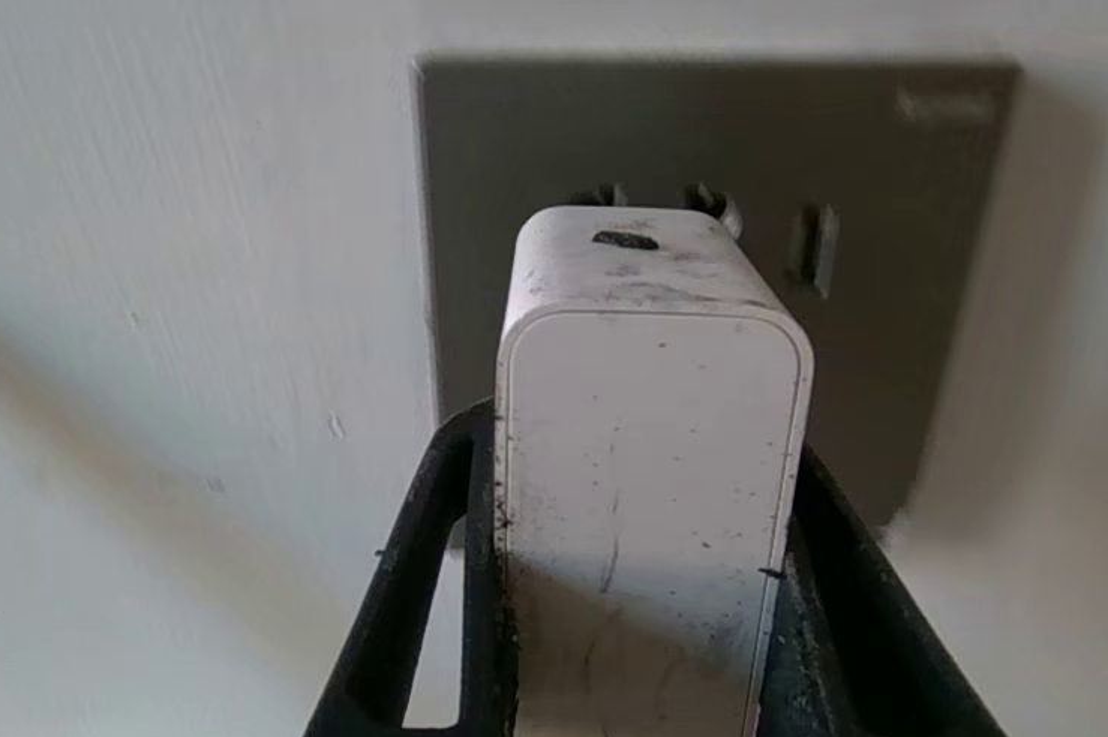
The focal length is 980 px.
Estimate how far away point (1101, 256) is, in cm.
16.6
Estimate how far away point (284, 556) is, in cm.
19.8
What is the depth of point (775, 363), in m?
0.090
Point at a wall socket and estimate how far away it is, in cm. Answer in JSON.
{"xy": [909, 289], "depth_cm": 15.7}
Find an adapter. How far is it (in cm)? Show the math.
Location: (654, 513)
Endpoints: (495, 491), (790, 505)
Apparent span = √((790 - 495)² + (505 - 491)²) = 295 px
Real span ≈ 2.9 cm
Distance from the camera = focal length × real span / apparent span = 980 × 2.9 / 295 = 9.6 cm
